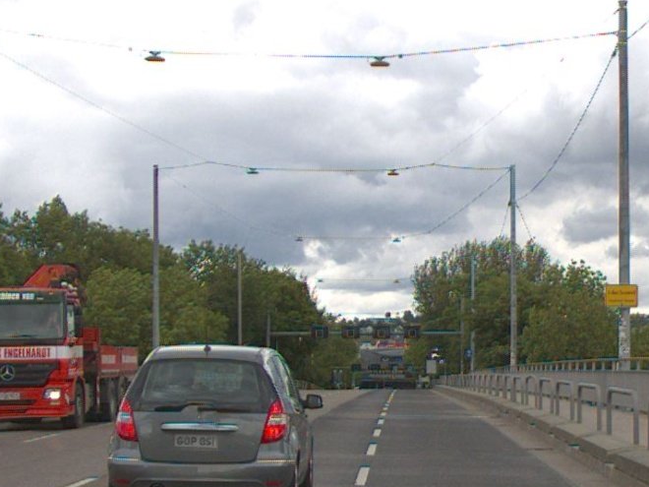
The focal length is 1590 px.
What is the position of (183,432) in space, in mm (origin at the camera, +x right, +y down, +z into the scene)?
(-1222, 1568, 13907)

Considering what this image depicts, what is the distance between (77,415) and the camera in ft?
115

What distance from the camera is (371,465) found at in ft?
76.8

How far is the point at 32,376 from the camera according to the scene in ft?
114

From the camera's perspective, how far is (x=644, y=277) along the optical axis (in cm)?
4315

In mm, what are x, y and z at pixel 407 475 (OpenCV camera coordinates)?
(1113, 2980, 21277)

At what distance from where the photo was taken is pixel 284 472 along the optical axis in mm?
13894

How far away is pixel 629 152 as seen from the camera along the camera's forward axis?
43909 millimetres

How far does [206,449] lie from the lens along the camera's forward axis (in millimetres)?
13935

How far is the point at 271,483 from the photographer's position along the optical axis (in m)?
13.9

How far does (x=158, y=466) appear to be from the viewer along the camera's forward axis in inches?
548

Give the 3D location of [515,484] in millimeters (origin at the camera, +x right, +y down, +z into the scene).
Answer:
(2381, 2872, 19619)
